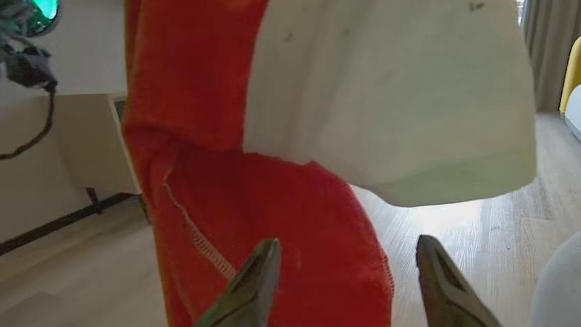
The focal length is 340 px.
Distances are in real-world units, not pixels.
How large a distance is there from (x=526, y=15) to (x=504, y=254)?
8.610ft

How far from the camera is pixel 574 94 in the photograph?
6.335ft

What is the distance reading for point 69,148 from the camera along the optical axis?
1.462 m

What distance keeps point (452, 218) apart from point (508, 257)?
26.7 centimetres

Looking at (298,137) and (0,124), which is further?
(0,124)

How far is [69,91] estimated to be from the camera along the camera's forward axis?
149.0 centimetres

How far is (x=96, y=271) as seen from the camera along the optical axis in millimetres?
1129

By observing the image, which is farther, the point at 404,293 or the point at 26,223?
the point at 26,223

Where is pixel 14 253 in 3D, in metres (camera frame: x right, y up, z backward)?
(-0.999, -0.332, -1.347)

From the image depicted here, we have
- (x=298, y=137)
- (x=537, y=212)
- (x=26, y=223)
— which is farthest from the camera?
(x=26, y=223)

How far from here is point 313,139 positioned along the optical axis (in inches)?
4.20

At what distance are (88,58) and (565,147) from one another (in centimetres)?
241.2

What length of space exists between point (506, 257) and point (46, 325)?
4.115 ft

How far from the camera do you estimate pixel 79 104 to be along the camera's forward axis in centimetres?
133.7

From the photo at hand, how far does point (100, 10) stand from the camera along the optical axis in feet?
5.104

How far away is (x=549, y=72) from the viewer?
8.715 ft

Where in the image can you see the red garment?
(209,118)

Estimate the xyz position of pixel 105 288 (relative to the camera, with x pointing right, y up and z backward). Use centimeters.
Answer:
(-53.0, -36.4, -103.8)
